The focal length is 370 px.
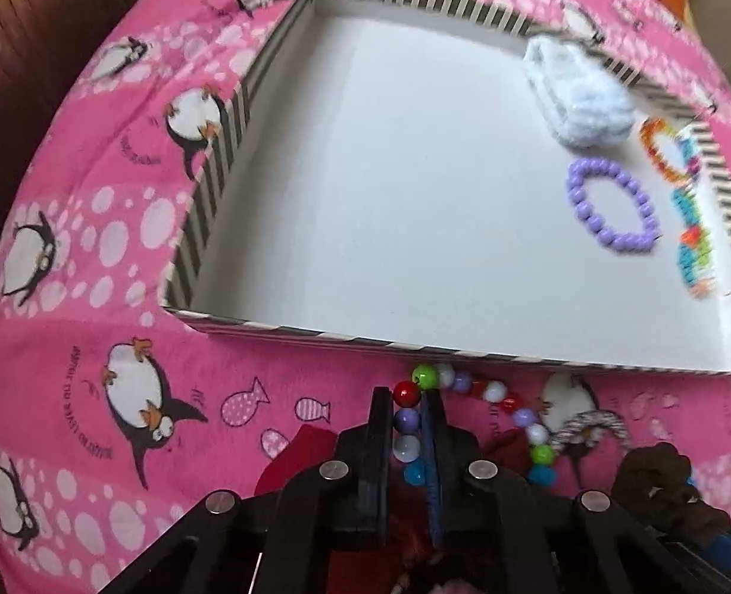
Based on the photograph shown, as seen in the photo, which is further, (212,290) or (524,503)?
(212,290)

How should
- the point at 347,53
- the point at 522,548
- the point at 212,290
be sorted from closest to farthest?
the point at 522,548, the point at 212,290, the point at 347,53

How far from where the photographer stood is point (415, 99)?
0.593 feet

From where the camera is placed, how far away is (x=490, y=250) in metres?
0.159

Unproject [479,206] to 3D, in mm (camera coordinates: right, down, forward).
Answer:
(53, -44, 165)

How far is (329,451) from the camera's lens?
113mm

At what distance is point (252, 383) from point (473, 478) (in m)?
0.095

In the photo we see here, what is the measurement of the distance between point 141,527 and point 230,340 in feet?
0.305

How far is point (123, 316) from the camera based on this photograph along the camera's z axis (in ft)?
0.441

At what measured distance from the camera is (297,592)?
0.140 feet

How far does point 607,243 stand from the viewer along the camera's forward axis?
0.545 ft

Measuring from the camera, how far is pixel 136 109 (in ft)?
0.522

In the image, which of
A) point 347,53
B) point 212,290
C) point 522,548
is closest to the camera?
point 522,548

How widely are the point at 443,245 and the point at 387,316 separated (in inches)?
1.62

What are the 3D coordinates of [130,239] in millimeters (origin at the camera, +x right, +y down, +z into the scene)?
(-110, -27, 144)

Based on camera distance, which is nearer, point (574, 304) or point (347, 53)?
point (574, 304)

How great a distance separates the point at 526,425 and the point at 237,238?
0.143 meters

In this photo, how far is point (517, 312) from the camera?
0.152 metres

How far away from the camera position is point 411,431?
0.122 meters

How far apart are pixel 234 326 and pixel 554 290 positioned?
139 millimetres

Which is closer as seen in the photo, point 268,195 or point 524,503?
point 524,503

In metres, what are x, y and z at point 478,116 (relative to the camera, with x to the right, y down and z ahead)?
(0.061, -0.103, 0.182)

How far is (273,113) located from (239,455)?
156mm
